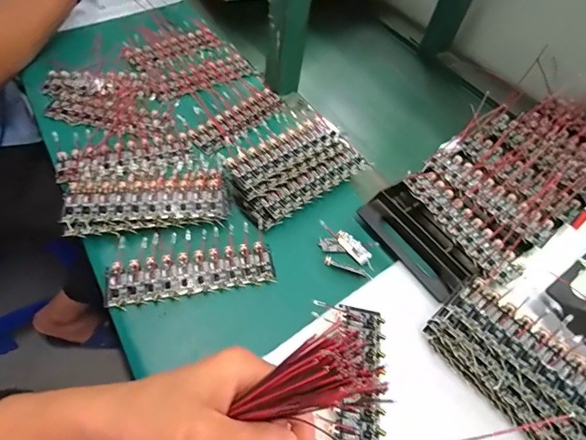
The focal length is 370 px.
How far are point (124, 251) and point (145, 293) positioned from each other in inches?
1.97

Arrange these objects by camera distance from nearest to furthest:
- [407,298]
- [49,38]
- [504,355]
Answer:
[504,355]
[407,298]
[49,38]

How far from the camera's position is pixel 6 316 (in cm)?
92.8

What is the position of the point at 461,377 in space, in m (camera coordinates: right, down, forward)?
(0.152, 0.141, 0.332)

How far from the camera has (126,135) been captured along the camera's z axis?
1.538 feet

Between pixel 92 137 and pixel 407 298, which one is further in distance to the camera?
pixel 92 137

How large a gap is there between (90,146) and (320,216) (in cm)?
28.8

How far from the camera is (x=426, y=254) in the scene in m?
0.408

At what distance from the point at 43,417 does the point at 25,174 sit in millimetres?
577

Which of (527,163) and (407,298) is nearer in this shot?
(407,298)

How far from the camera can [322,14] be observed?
75.8cm

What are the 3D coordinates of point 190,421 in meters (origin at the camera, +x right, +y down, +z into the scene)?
(-0.050, 0.098, 0.179)

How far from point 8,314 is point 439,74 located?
3.806 feet

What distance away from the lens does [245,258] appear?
1.278ft

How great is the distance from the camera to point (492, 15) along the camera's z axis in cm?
68.8

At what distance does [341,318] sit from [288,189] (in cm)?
16.0

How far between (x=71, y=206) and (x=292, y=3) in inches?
14.31

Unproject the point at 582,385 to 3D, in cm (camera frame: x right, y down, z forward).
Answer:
(23.5, 13.4, 29.9)

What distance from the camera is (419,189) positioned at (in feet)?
1.435

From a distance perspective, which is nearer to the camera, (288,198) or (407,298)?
(407,298)

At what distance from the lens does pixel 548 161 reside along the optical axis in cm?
49.7

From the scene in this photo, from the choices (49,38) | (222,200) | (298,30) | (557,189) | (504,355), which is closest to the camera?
(504,355)

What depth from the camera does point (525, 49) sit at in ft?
2.193
